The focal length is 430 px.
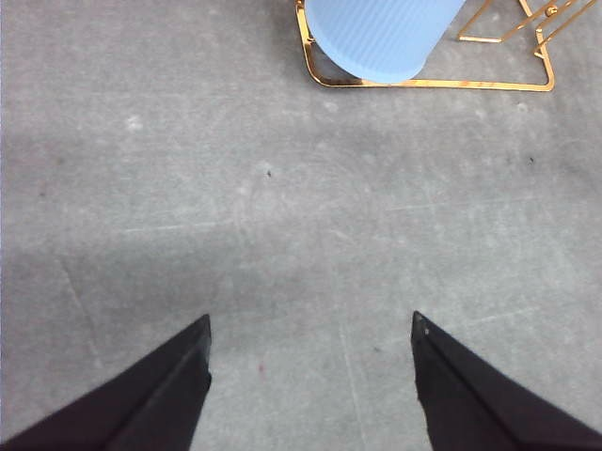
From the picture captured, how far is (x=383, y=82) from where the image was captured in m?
0.257

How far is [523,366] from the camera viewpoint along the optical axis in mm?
283

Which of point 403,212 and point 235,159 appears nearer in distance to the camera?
point 235,159

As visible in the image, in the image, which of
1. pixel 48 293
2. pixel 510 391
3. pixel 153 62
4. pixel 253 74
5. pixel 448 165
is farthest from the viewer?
pixel 448 165

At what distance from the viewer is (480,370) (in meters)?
0.094

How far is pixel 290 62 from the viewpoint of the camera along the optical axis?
0.295 m

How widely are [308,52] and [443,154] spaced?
122mm

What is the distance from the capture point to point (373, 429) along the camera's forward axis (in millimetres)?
239

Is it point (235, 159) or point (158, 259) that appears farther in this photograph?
point (235, 159)

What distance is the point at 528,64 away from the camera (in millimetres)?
377

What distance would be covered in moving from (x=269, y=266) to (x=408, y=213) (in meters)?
0.105

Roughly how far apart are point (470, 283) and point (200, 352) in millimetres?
227

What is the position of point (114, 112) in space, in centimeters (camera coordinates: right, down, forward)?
(-11.3, -6.4, 24.4)

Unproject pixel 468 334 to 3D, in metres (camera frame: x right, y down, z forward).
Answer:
(0.101, 0.071, 0.277)

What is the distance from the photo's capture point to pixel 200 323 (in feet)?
0.392

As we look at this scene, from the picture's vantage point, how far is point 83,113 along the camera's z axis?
0.780 ft

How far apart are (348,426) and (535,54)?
349 mm

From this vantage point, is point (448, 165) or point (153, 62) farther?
point (448, 165)

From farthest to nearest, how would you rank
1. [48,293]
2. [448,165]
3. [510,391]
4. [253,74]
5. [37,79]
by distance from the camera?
1. [448,165]
2. [253,74]
3. [37,79]
4. [48,293]
5. [510,391]

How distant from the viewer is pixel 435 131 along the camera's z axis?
0.320m

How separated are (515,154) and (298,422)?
0.258 meters

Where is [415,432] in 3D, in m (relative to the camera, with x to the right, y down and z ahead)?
(0.058, 0.119, 0.246)

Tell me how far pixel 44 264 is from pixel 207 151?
10.3 centimetres
